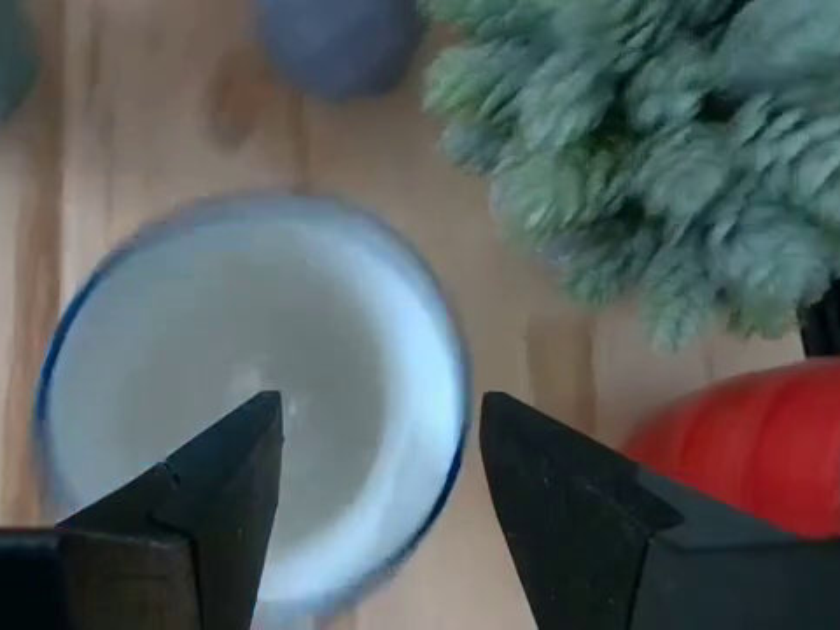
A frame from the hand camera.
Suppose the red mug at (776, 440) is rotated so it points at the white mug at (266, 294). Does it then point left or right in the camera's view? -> Left
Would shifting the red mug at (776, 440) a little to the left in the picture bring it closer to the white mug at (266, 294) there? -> Yes
